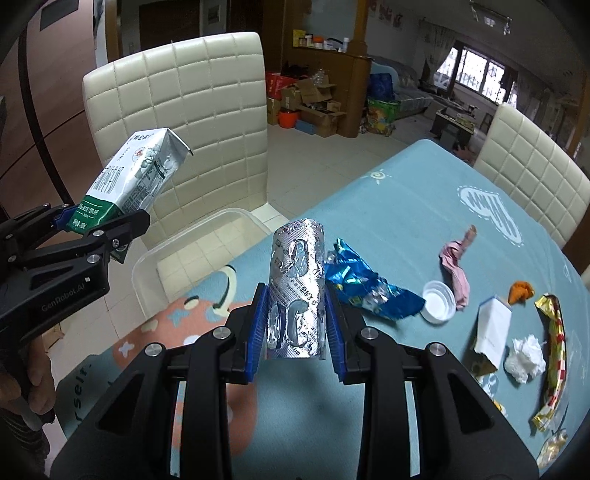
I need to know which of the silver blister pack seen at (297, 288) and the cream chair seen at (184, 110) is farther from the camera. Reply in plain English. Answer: Between the silver blister pack seen at (297, 288) and the cream chair seen at (184, 110), the more distant from the lens is the cream chair.
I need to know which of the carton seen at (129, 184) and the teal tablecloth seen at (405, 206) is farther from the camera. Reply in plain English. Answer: Between the carton seen at (129, 184) and the teal tablecloth seen at (405, 206), the more distant from the lens is the teal tablecloth.
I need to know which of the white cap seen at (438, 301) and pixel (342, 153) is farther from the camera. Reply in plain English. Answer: Between the white cap seen at (438, 301) and pixel (342, 153), the more distant from the lens is pixel (342, 153).
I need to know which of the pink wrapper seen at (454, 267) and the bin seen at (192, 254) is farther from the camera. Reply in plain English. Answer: Between the pink wrapper seen at (454, 267) and the bin seen at (192, 254), the more distant from the lens is the bin.
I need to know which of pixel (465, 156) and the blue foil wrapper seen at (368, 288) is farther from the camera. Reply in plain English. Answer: Between pixel (465, 156) and the blue foil wrapper seen at (368, 288), the more distant from the lens is pixel (465, 156).
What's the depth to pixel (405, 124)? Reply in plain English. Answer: In camera coordinates, pixel (405, 124) has a depth of 268.2 cm.
